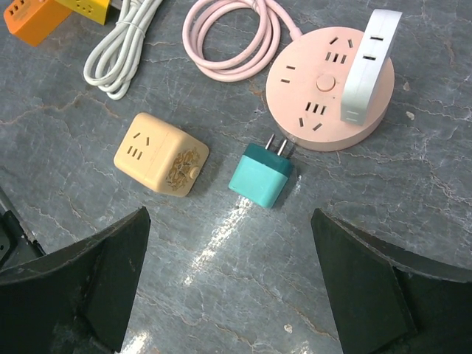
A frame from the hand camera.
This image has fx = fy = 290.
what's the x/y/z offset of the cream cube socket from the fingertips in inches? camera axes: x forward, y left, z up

(3.7, 2.4, 1.6)

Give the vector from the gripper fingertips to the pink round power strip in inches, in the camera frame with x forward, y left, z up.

(3.6, -2.5, 4.3)

